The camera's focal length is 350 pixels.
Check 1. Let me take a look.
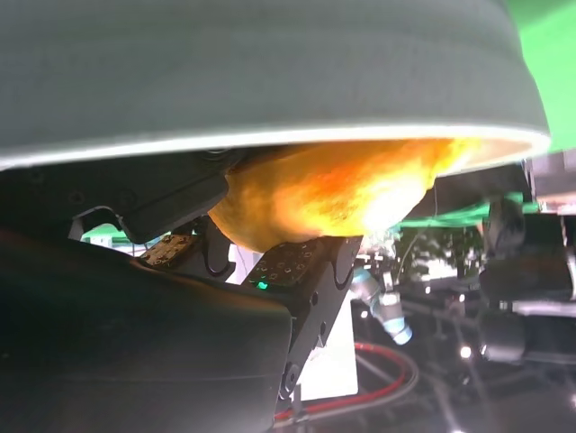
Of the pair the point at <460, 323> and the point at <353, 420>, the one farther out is the point at <460, 323>.
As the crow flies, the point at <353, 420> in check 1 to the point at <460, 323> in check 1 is 259 cm.
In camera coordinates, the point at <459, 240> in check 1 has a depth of 428 cm.
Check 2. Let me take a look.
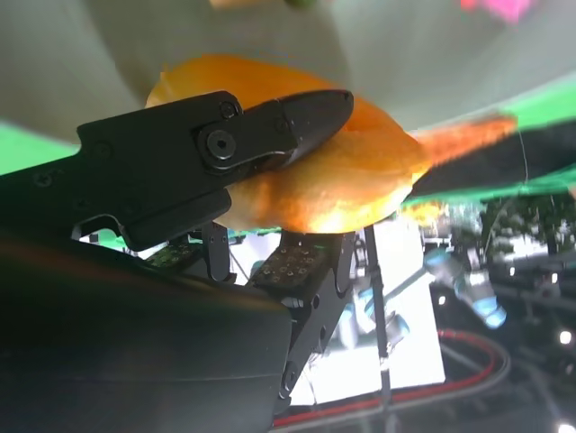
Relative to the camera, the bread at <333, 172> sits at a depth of 11 cm.
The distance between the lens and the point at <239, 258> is 202 cm.
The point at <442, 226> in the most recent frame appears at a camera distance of 101 cm.
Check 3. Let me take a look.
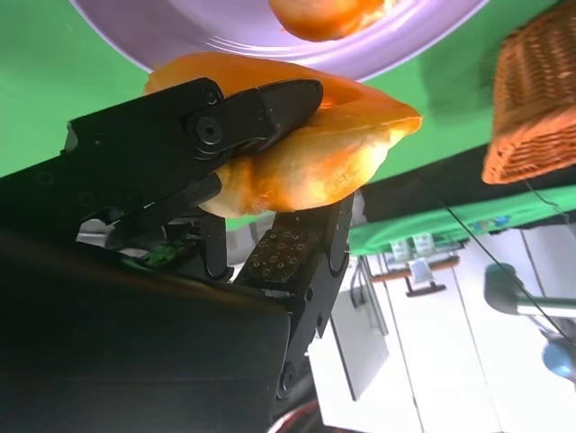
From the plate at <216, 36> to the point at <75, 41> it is 7 cm.
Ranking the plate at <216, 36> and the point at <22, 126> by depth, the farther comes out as the point at <22, 126>.
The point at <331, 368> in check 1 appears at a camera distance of 203 cm.
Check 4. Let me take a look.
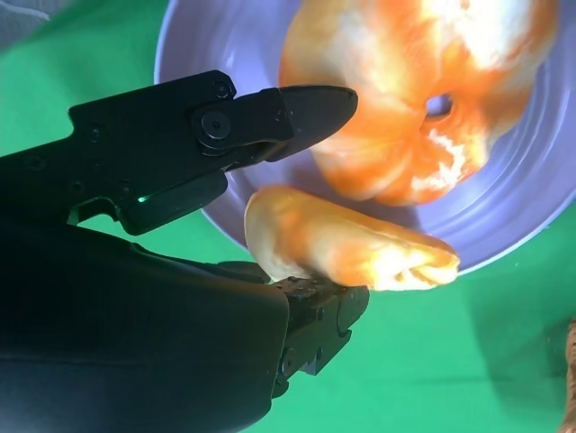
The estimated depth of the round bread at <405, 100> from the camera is 11 cm.
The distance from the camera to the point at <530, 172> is 17 cm.
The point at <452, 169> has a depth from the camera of 14 cm.
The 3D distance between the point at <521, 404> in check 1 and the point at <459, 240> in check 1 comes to 191 cm.
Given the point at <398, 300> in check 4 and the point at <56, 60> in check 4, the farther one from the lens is the point at <398, 300> in check 4.
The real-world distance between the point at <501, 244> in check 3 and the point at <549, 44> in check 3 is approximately 179 cm.
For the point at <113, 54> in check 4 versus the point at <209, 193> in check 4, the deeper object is the point at <113, 54> in check 4.
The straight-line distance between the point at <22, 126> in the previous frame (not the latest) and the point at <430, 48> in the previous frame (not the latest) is 27 cm.
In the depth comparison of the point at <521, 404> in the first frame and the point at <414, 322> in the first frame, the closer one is the point at <521, 404> in the first frame.
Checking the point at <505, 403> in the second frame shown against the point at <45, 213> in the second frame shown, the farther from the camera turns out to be the point at <505, 403> in the second frame shown.
